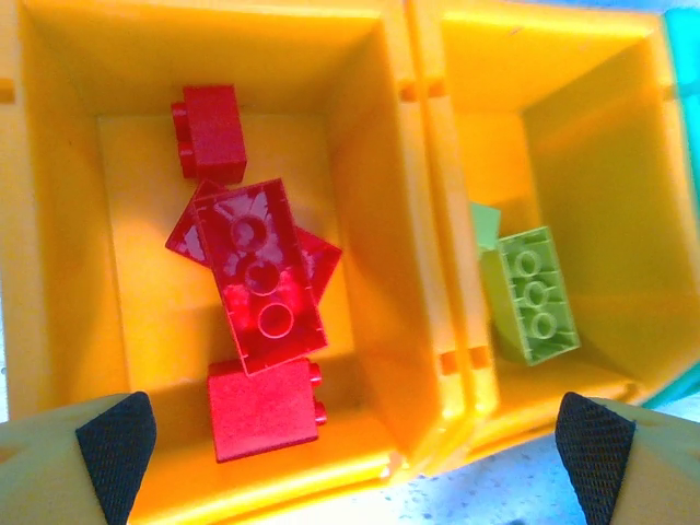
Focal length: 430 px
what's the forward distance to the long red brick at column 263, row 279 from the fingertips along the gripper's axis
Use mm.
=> 64 mm
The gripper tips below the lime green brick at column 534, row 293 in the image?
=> yes
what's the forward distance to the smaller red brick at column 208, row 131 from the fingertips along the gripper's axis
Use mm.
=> 97 mm
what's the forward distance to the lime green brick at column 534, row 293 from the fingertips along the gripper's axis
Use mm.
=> 122 mm
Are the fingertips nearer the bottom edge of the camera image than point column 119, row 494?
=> no
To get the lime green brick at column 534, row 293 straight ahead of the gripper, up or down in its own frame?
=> down
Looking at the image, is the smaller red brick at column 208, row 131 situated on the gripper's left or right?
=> left
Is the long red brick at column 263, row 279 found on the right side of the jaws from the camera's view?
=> no
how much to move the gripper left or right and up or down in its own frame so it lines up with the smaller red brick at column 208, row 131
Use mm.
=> left: 57 mm, then up: 44 mm
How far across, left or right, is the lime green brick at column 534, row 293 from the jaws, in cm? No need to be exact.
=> right: 9 cm
